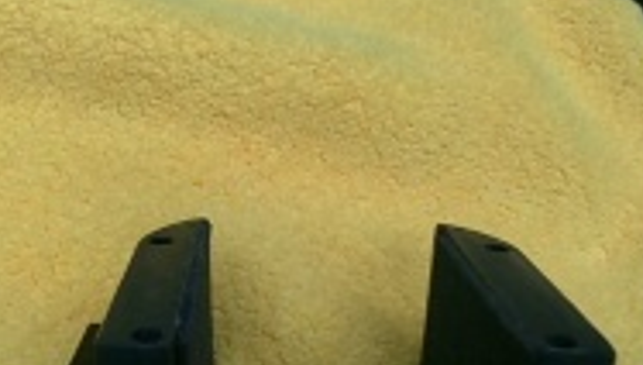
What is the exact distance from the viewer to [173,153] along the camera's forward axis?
0.12 meters

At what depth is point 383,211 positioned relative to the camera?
0.12 m

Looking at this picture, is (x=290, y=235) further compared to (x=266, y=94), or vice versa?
(x=266, y=94)

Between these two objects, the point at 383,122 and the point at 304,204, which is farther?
the point at 383,122

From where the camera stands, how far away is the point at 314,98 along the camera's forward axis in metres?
0.14

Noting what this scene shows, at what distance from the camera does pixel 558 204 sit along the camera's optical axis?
0.14m

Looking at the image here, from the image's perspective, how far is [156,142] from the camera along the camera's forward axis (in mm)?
122

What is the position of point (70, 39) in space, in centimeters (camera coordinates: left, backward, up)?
(4.5, -13.3, 2.5)

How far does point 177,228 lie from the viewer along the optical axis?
97mm

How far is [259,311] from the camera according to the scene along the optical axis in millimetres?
101

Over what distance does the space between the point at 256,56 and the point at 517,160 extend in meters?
0.05

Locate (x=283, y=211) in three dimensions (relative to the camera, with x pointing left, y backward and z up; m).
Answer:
(0.006, -0.111, -0.004)

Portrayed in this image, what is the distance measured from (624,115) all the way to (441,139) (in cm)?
3.9

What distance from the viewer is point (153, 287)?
0.08 m

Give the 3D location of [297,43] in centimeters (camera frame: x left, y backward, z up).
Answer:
(0.5, -14.0, 2.5)

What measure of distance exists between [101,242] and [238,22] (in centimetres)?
5.7

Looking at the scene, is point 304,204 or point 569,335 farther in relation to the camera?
point 304,204

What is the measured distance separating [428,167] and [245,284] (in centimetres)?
4.6

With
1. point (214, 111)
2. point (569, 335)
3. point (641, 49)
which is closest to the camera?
point (569, 335)

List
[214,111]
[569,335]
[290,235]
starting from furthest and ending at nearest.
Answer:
[214,111], [290,235], [569,335]

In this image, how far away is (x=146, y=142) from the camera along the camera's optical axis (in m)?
0.12

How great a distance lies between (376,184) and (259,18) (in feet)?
0.14
